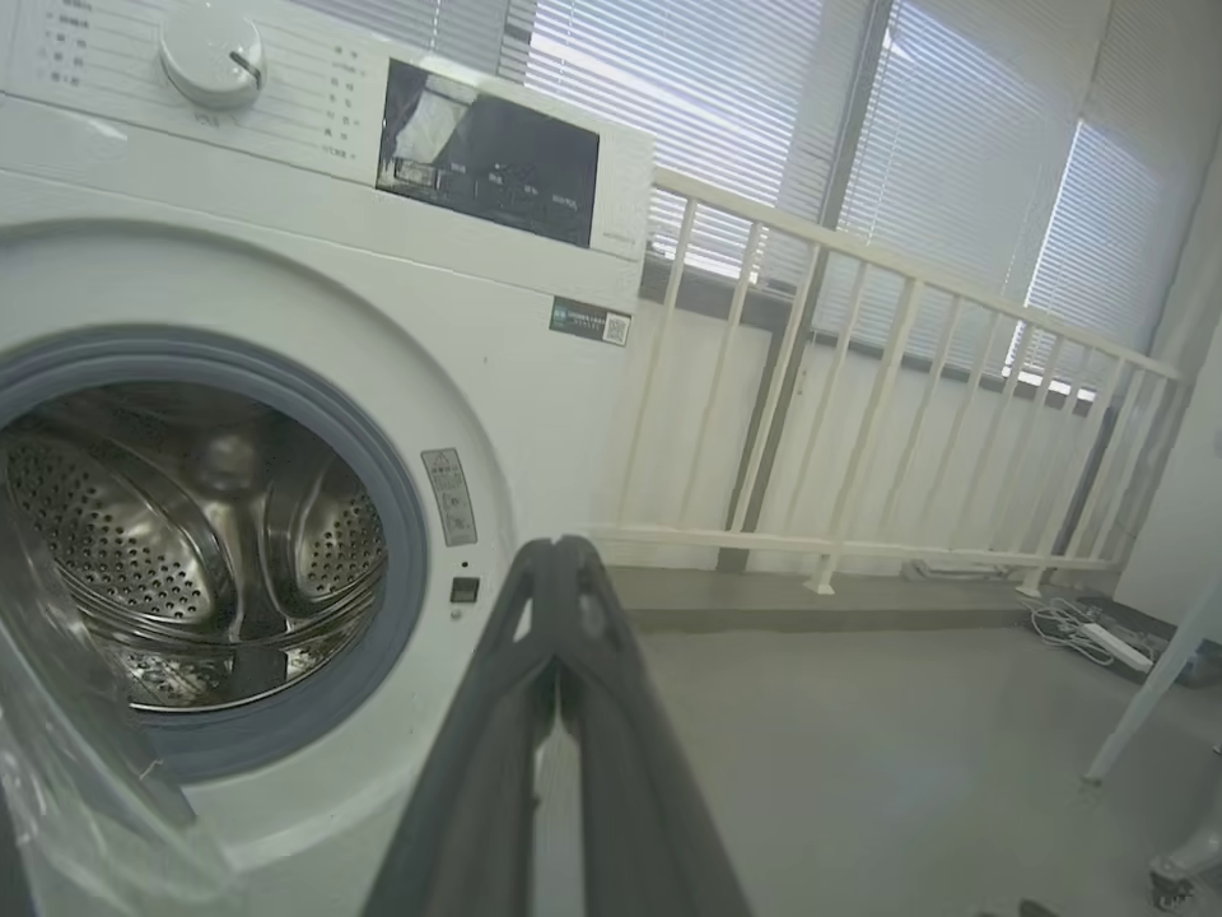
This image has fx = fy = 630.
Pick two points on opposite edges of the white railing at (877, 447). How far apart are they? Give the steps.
Physical span ≈ 76.8 cm
Edge pixels: (850, 562), (921, 267)
Span in pixels = √((921 - 850)² + (562 - 267)²) = 303 px
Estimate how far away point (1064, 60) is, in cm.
152.0
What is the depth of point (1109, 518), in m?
2.07
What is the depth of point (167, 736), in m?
0.47
